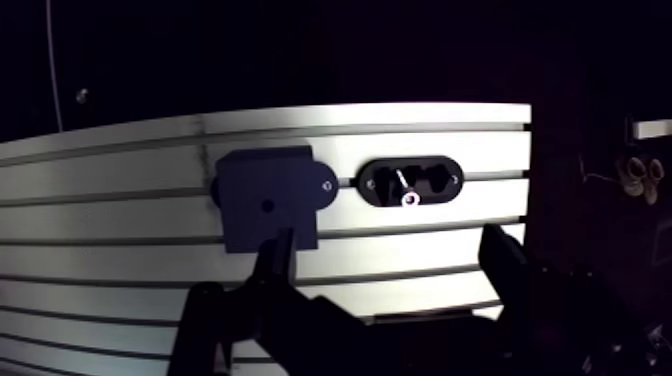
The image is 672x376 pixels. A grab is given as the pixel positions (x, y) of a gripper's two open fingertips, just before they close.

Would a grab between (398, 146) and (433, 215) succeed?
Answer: Yes

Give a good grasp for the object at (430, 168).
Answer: [[413, 213], [421, 153]]

